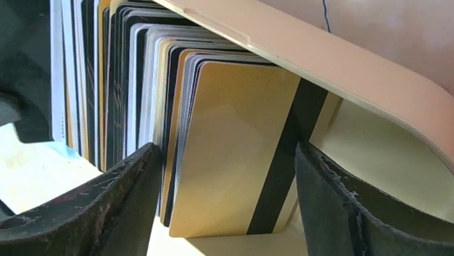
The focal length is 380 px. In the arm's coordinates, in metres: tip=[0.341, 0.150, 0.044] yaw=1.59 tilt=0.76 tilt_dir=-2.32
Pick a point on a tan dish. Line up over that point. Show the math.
Tan dish: at (356, 72)
Spot straight below the gripper: (228, 148)
Offset right in the image ≈ 0.045 m
Offset up in the image ≈ 0.039 m
Image right, in the arm's axes = (cos(yaw), sin(yaw)) = (cos(1.59), sin(1.59)) = (-0.019, 1.000)
Image up, in the arm's axes = (-sin(yaw), cos(yaw)) = (-1.000, -0.019)
Move = offset right * image right + offset up * image up = 0.045 * (-0.019, 1.000) + 0.039 * (-1.000, -0.019) = (-0.040, 0.044) m
Target = tip + move = (0.341, 0.150) + (-0.040, 0.044) = (0.301, 0.194) m
Length of the move = sqrt((-0.040)^2 + 0.044^2) = 0.059 m
Lined up before moving (within 0.02 m)? 0.059 >= 0.02, so no
